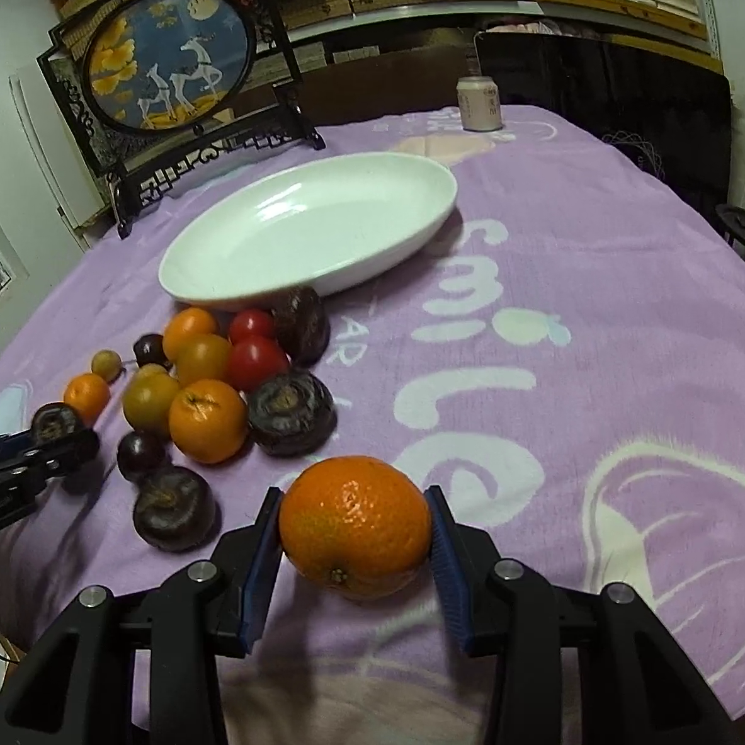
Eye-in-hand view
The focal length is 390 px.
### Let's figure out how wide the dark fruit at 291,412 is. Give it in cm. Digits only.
3.9

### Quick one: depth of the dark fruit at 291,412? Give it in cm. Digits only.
17.0

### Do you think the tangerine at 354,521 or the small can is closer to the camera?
tangerine

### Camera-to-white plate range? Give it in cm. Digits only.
31.2

